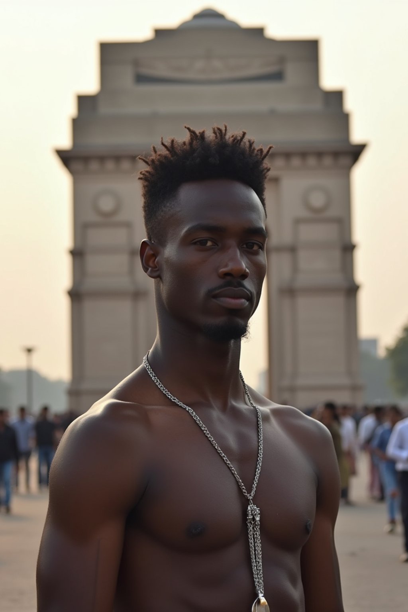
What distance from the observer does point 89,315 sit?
1367 inches

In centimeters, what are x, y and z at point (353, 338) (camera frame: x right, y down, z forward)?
(444, 95, 3481)

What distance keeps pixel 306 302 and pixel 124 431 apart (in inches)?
1279

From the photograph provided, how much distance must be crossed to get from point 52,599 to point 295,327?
32.4m

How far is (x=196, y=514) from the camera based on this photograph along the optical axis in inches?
93.0

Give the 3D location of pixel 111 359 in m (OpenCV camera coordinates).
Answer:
(-2.72, 1.58, 34.34)

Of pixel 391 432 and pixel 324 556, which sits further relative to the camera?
pixel 391 432

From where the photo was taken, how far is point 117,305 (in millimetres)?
34656

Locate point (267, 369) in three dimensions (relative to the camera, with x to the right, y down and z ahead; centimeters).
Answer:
(200, 199, 3681)

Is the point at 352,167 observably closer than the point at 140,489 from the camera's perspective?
No

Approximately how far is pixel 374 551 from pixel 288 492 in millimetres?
10170

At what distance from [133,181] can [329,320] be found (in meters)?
7.25

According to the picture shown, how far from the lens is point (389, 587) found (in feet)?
32.5

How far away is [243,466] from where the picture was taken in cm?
252

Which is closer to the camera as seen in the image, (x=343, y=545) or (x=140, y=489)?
(x=140, y=489)

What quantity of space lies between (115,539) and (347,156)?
3404 centimetres

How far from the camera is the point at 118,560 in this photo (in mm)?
2299

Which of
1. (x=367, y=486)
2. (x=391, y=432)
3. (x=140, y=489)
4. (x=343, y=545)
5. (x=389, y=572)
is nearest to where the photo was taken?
(x=140, y=489)

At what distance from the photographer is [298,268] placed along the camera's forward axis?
115ft

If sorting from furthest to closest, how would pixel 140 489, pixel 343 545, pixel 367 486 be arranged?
pixel 367 486 → pixel 343 545 → pixel 140 489

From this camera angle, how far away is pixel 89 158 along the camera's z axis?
3538cm

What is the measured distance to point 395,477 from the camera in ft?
51.2

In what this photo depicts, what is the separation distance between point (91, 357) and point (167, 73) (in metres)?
9.38
